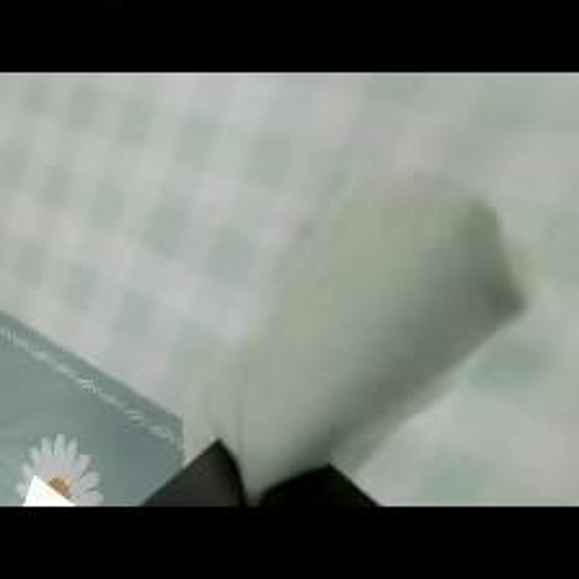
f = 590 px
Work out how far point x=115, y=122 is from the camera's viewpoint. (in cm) 54.7
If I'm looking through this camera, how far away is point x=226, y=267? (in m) 0.483
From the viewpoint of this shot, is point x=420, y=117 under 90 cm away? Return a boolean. true
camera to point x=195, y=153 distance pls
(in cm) 49.9
